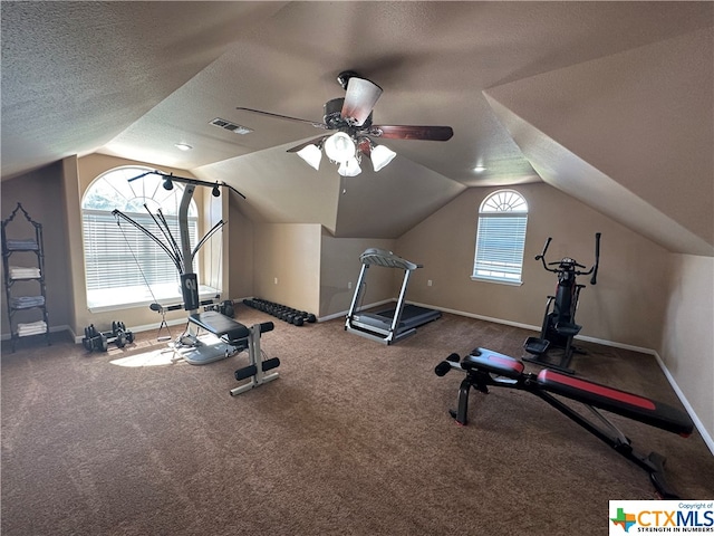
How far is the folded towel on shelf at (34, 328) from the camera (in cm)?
345.1
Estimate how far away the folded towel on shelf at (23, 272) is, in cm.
336.9
